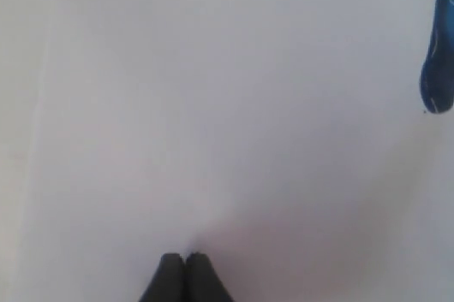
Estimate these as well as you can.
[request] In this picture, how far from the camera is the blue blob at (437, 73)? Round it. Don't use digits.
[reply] fourteen centimetres
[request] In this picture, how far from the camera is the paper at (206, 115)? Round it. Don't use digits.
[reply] thirteen centimetres
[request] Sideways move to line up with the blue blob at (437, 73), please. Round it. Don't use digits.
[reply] eight centimetres right
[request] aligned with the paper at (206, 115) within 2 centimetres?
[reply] no
